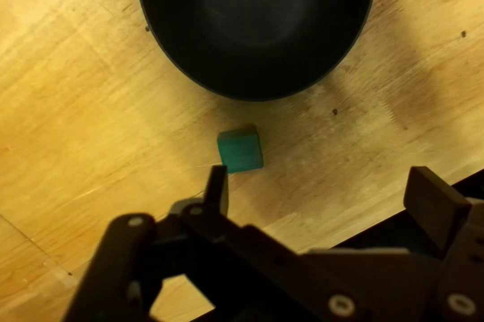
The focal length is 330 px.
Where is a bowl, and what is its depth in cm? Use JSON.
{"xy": [258, 53], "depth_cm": 31.5}
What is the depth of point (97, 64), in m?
0.336
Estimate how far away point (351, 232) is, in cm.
40.3
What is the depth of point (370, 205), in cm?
39.0
